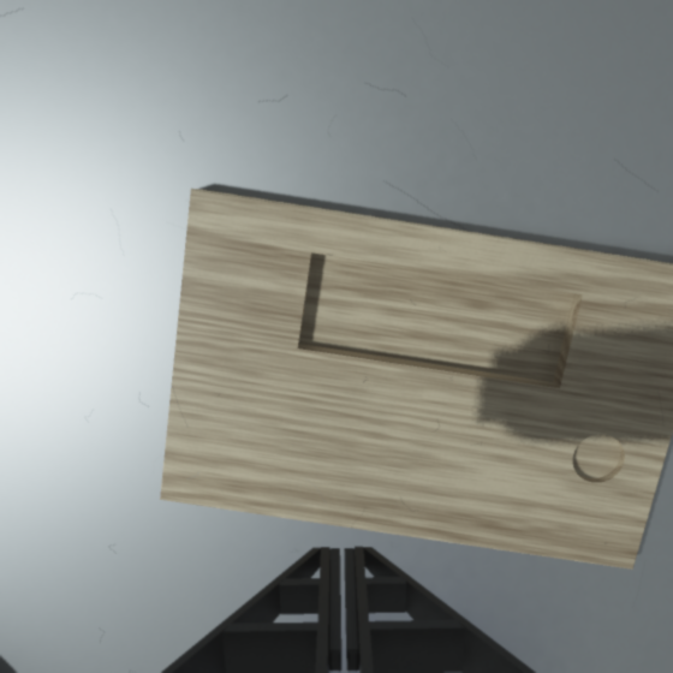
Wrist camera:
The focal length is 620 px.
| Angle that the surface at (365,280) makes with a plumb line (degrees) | 90° |
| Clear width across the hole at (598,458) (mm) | 17 mm |
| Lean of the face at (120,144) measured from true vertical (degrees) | 90° |
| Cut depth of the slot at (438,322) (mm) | 7 mm |
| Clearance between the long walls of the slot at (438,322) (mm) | 30 mm |
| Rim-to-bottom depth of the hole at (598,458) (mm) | 3 mm |
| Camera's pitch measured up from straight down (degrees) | 13° |
